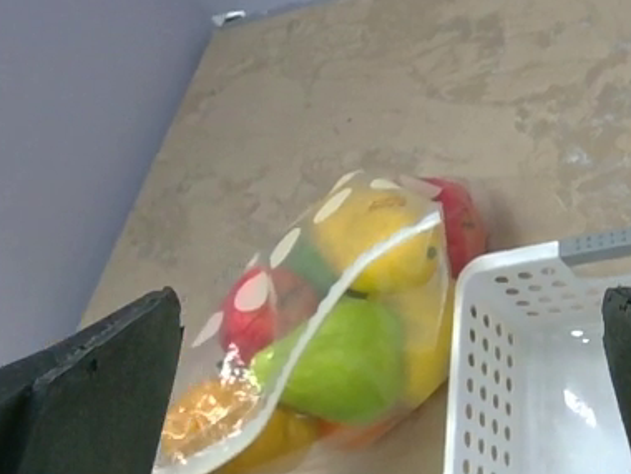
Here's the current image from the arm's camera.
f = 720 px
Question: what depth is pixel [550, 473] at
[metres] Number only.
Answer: 0.423

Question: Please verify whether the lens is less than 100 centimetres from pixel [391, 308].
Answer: Yes.

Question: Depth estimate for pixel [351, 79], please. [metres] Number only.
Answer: 0.725

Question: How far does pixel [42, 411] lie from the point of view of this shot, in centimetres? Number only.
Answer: 10.0

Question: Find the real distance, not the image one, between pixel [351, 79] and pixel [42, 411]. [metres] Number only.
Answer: 0.656

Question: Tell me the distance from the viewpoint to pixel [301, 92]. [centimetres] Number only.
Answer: 76.7

